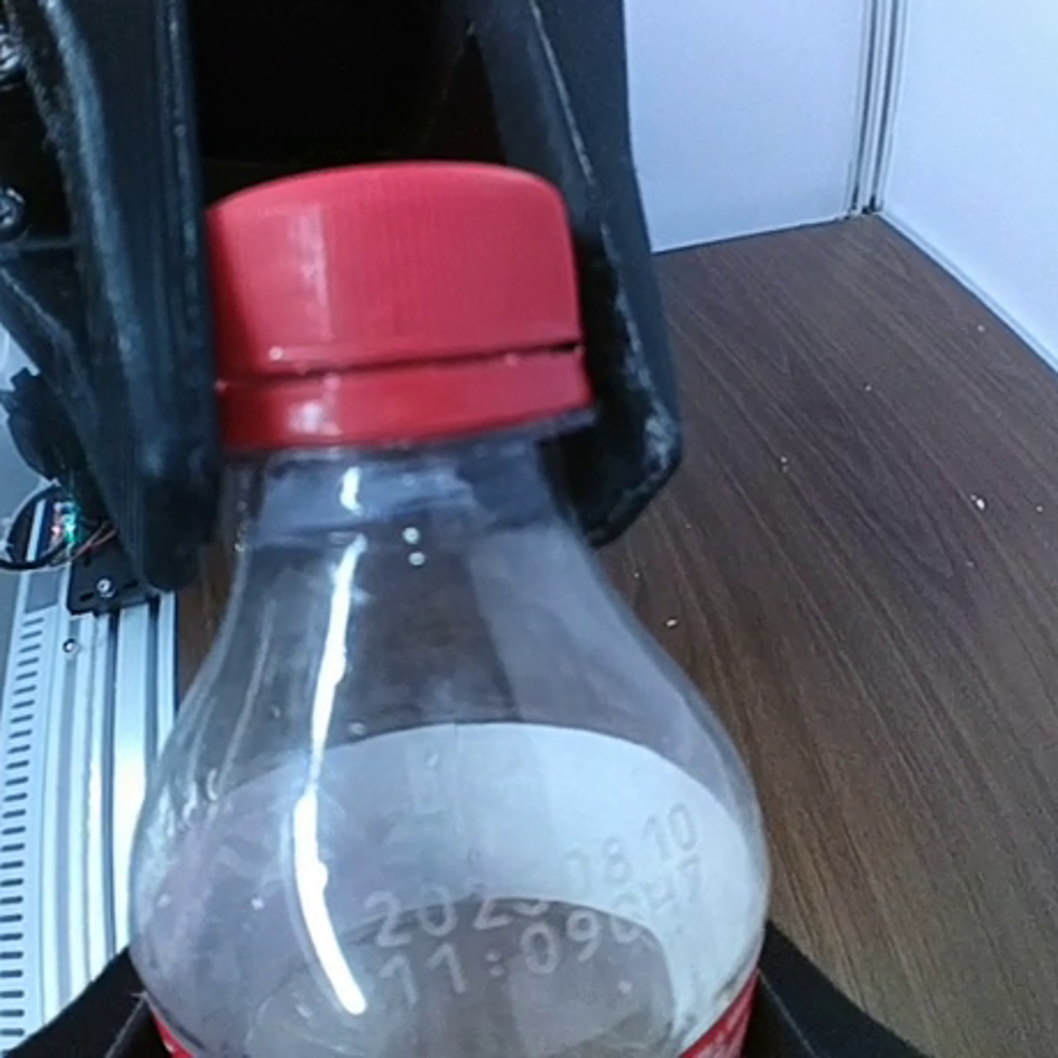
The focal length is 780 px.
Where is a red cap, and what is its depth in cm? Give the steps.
Location: (399, 307)
Endpoints: (379, 167), (409, 438)
Apparent size = √((409 − 379)² + (438 − 167)²) = 273 px
True size ≈ 1.8 cm
Distance = focal length × true size ÷ apparent size = 780 × 1.8 ÷ 273 = 5.1 cm
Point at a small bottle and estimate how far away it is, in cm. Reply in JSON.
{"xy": [450, 821], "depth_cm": 5.3}
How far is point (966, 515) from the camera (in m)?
0.433
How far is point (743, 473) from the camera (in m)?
0.487
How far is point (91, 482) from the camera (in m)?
0.507
